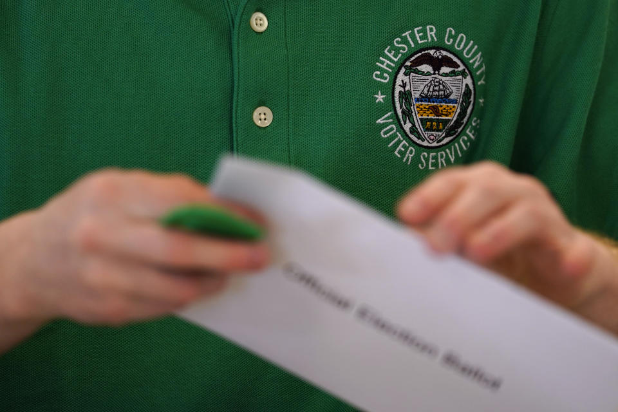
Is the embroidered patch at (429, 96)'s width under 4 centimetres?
no
